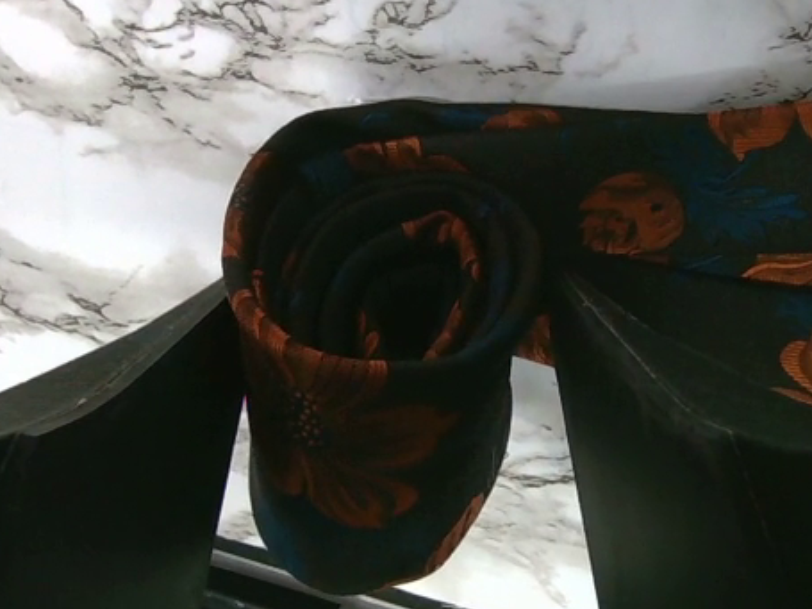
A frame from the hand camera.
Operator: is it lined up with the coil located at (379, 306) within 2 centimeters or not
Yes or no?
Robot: Yes
